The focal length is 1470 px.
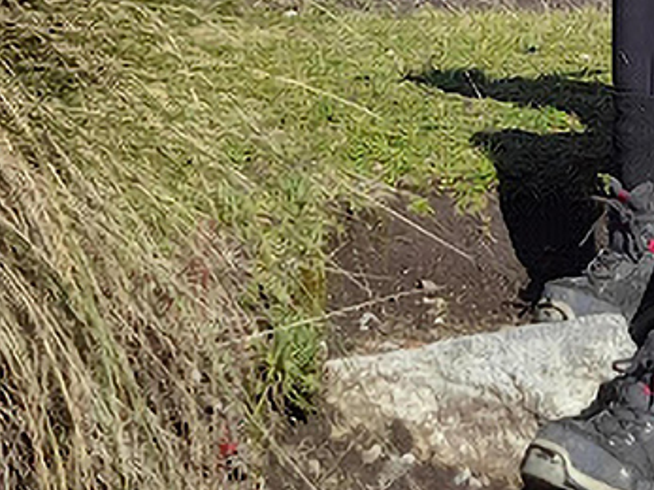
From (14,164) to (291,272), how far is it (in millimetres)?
742

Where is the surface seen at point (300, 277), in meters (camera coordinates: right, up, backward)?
(-0.05, -0.06, -2.62)

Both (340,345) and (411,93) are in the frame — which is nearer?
(340,345)

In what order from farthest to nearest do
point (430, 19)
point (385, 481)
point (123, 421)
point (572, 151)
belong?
point (430, 19) → point (572, 151) → point (385, 481) → point (123, 421)

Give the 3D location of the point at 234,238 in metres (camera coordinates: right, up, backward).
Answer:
(-0.15, 0.01, -2.40)

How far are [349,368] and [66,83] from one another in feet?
2.55

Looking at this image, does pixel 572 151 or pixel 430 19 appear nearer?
pixel 572 151

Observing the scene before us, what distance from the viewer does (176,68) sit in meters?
2.29

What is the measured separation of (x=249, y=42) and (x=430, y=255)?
2.64 ft

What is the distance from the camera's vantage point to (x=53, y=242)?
6.19 feet

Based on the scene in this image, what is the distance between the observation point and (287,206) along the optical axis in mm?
2585

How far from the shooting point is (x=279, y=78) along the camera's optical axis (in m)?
2.37

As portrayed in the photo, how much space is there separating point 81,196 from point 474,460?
1.01 m

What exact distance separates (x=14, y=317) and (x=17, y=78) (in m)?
0.36

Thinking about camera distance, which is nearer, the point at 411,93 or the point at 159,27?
the point at 159,27

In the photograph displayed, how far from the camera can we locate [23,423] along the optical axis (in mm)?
1869

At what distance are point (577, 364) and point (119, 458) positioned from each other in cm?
101

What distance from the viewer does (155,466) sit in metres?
1.96

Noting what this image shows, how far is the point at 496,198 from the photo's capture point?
325 centimetres

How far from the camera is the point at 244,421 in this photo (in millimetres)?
2217

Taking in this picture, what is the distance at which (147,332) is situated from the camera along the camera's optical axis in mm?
2080

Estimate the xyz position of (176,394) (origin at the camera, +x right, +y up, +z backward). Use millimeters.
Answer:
(-201, -200, -2023)

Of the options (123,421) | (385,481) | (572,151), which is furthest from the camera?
(572,151)
